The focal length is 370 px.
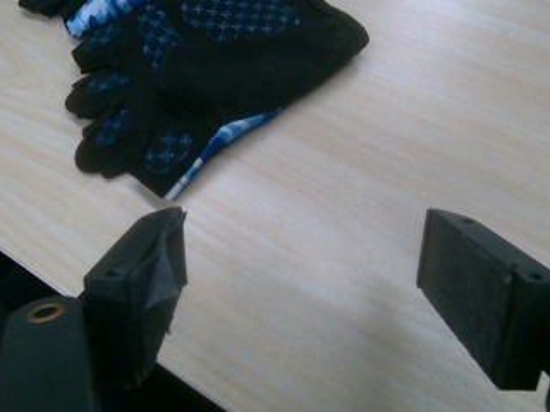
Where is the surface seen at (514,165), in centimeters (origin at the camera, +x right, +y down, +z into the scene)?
(9.2, -1.5, 14.4)

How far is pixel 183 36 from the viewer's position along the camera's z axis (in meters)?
0.162

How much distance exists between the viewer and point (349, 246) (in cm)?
13.2

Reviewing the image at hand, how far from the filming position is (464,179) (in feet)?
0.467

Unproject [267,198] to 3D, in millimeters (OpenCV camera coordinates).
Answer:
(-3, -3, 141)

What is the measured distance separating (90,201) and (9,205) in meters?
0.032

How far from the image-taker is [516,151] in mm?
147

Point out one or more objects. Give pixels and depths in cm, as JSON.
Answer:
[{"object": "black glove", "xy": [198, 78], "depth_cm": 15.2}]

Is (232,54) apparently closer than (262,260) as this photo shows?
No

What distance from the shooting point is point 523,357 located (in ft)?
0.226

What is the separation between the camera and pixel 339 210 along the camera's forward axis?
138 mm

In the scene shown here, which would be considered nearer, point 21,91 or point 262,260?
point 262,260

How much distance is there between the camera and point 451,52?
0.169 meters

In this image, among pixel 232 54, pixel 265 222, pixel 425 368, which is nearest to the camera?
pixel 425 368

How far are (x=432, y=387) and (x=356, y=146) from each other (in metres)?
0.088

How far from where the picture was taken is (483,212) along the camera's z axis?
5.38 inches

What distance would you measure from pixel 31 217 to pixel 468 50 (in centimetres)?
19.7

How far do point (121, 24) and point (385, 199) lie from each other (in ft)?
0.451
